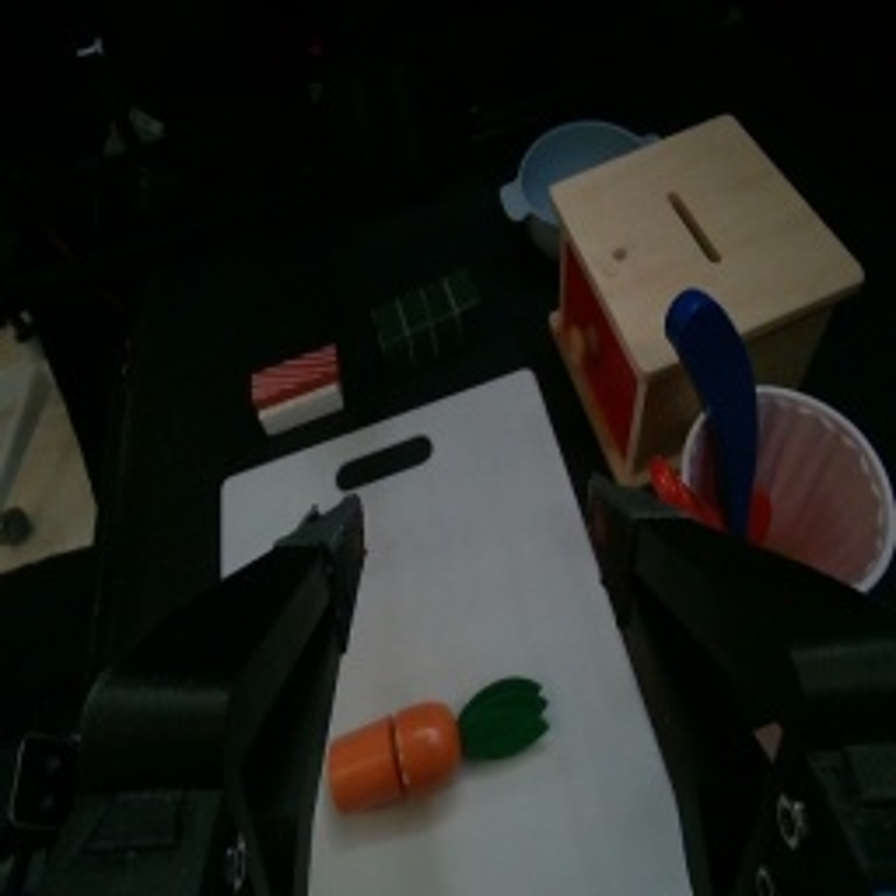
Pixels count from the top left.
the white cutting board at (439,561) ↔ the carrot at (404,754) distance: 11.8 cm
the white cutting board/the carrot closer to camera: The carrot
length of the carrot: 13.3 cm
